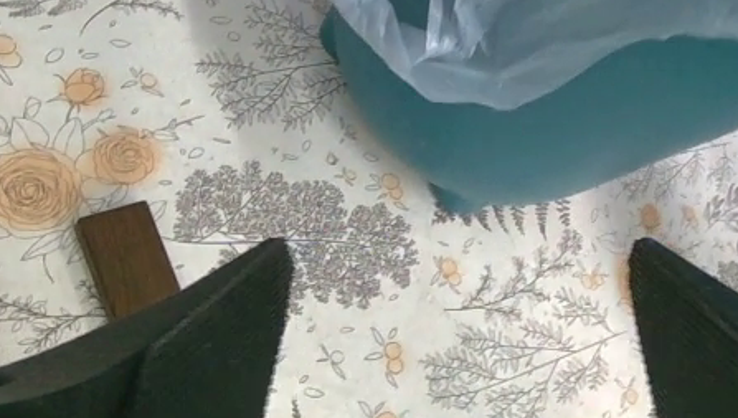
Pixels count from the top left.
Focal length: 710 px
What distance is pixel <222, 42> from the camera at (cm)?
39.8 cm
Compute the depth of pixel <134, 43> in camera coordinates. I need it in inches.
14.8 in
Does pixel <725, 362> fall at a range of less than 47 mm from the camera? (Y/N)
N
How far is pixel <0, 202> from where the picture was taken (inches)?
13.0 in
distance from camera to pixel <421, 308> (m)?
0.399 m
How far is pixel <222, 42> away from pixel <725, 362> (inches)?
13.8 in
